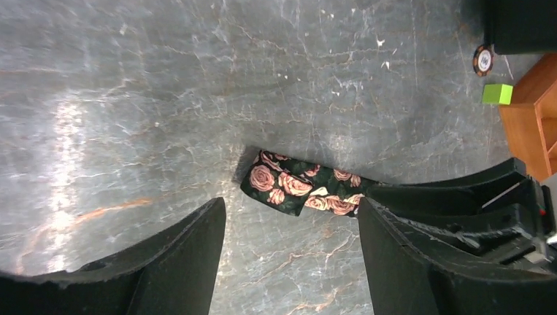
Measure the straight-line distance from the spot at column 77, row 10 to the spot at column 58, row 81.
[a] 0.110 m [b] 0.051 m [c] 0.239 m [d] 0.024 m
[b]
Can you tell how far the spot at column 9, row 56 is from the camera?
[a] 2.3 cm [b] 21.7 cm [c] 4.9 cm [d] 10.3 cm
[b]
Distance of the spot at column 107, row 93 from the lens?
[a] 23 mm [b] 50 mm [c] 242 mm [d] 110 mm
[c]
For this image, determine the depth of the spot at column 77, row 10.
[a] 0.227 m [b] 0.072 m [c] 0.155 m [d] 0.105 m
[a]
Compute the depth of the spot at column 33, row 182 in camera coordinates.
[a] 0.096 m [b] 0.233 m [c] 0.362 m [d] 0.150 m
[b]
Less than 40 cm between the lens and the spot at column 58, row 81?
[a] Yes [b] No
[a]
